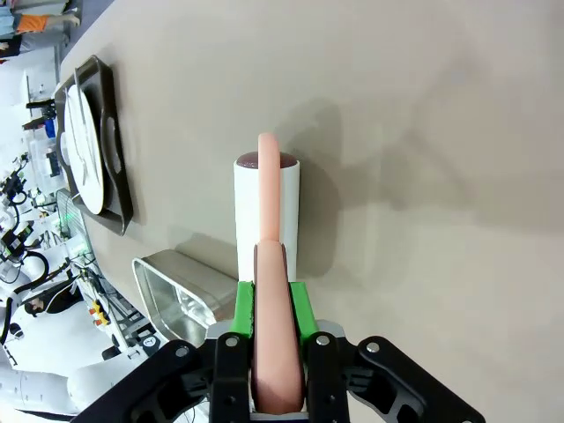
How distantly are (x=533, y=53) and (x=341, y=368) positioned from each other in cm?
16.6

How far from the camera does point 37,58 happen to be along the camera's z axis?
119.38 inches

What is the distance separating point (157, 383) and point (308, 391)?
1.81 inches

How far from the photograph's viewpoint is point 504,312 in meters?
0.16

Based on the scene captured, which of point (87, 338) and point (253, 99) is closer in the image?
point (253, 99)

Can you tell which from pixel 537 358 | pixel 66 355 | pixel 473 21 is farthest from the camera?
pixel 66 355

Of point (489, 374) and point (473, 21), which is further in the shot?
point (489, 374)

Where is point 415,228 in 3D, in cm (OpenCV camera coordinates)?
(8.1, 0.8, 18.5)

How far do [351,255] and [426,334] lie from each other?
80 mm

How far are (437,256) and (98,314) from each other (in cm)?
205.5

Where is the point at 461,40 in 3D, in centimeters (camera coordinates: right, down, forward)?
(9.2, -9.1, 13.0)

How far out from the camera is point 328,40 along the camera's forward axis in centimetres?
17.9

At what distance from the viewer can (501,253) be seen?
15.2cm

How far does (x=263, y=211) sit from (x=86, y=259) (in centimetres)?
177.2

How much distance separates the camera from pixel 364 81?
175 mm

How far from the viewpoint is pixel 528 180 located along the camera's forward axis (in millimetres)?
131

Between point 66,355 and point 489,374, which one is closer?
point 489,374

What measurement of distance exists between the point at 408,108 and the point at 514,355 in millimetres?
173

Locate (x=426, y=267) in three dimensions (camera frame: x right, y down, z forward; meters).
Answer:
(0.090, 0.033, 0.187)

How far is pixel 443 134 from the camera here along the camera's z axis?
155 millimetres

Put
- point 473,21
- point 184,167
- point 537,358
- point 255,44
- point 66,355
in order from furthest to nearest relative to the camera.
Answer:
point 66,355 > point 184,167 > point 255,44 > point 537,358 > point 473,21

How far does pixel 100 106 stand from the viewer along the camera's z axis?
0.43m

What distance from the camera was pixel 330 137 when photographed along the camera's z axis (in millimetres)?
204
